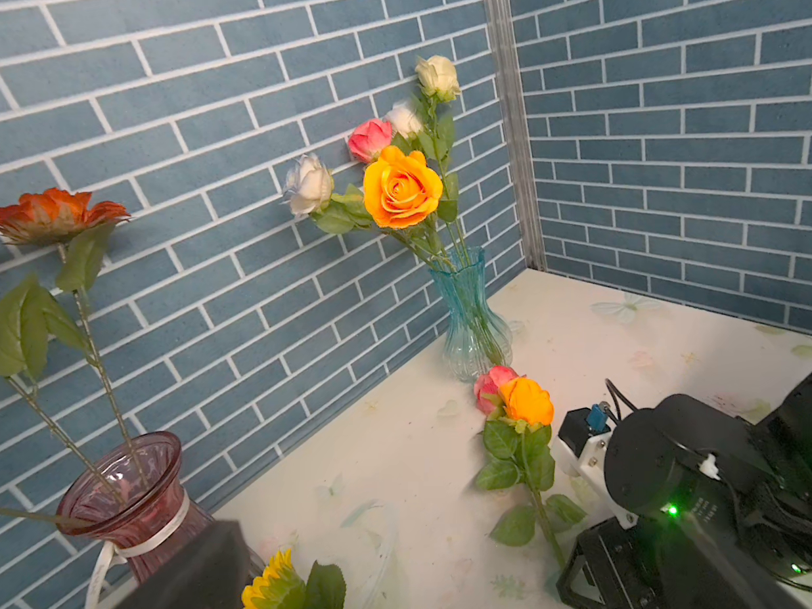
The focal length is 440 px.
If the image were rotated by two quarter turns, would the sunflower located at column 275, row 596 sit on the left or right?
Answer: right
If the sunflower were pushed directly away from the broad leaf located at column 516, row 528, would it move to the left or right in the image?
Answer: left
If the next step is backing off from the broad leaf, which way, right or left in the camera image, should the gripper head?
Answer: left
